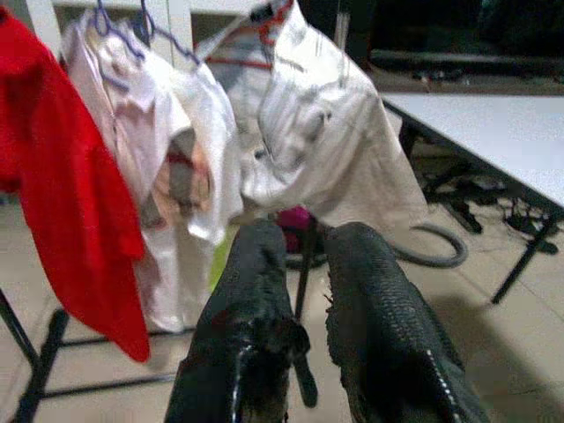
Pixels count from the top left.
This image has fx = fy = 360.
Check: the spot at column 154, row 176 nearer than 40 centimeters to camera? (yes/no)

No

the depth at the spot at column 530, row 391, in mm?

The camera is 918 millimeters from the spot at column 530, row 391.

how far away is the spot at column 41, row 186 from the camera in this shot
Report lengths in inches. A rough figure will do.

That's 24 inches.

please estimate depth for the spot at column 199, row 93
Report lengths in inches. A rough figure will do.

I'd estimate 19 inches.

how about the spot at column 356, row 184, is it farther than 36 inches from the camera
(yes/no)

No

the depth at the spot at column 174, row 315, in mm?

696 millimeters.

